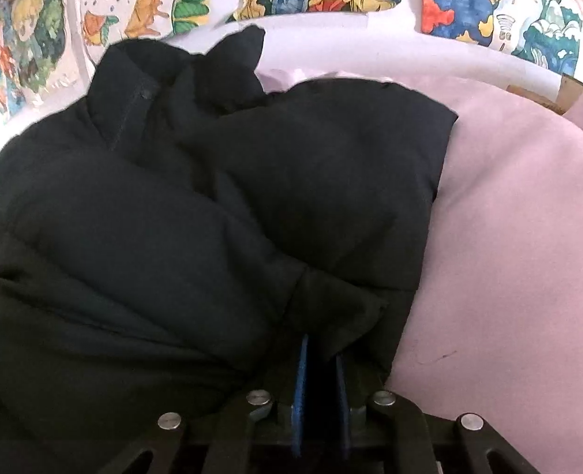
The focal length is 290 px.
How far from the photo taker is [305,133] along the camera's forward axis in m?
0.141

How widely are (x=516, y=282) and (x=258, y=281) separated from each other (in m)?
0.102

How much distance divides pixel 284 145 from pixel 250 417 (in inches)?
4.71

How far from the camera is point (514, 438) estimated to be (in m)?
0.057

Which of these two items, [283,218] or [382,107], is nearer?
[283,218]

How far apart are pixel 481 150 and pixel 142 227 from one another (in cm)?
18.1

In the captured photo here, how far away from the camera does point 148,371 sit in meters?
0.086

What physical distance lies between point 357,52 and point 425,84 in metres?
0.140

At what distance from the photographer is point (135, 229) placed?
0.107 meters

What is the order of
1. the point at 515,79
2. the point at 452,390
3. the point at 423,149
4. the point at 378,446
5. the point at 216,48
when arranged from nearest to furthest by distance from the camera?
the point at 378,446 < the point at 452,390 < the point at 423,149 < the point at 216,48 < the point at 515,79

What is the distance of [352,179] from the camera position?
119 mm

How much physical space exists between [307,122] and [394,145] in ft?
0.157

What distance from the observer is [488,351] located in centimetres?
8.2

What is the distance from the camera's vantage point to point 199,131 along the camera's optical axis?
0.556 feet

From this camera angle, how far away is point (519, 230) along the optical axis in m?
0.097

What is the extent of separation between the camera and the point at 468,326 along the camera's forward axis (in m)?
0.092

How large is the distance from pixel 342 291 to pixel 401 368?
40 mm

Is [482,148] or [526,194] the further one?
[482,148]

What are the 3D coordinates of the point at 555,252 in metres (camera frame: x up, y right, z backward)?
(-0.003, 0.106, -0.080)

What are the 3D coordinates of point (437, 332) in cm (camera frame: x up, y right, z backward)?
(-3.7, 5.7, -9.8)

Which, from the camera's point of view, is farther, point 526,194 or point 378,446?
point 526,194

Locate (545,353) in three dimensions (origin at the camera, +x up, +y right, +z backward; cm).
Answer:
(-3.9, 8.8, -6.5)

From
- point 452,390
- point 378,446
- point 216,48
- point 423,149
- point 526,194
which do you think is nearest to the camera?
point 378,446
